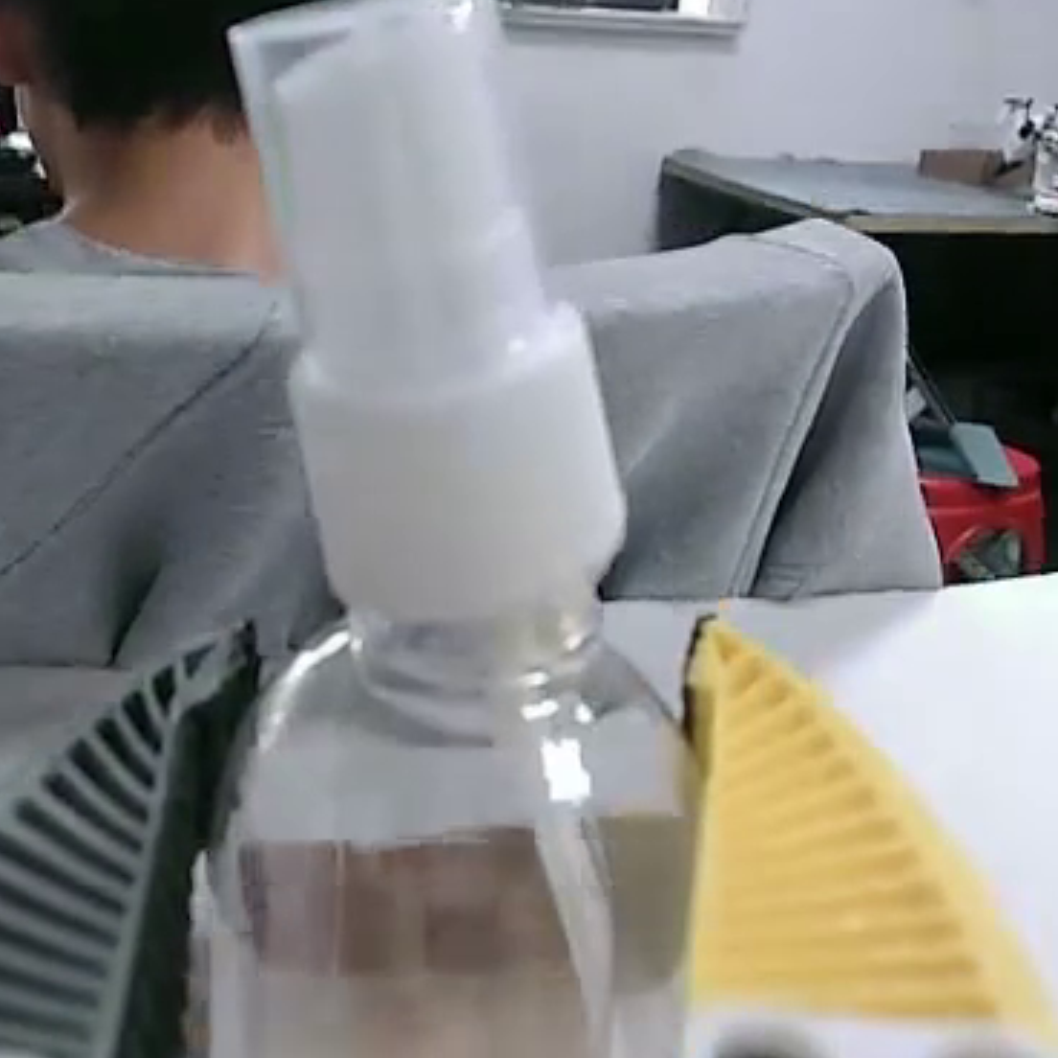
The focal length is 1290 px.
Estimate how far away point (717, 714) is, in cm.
10.7
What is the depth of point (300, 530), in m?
0.426
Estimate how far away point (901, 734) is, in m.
0.484
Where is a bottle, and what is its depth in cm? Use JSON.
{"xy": [458, 846], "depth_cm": 9.8}
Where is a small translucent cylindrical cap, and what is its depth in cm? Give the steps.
Pixel: (369, 90)
Opposite edges: (277, 217), (510, 163)
Size in the image = √((510 - 277)² + (217 - 163)²) = 239 px
True size ≈ 1.7 cm
Depth = focal length · true size / size in the image = 1290 · 1.7 / 239 = 9.2 cm
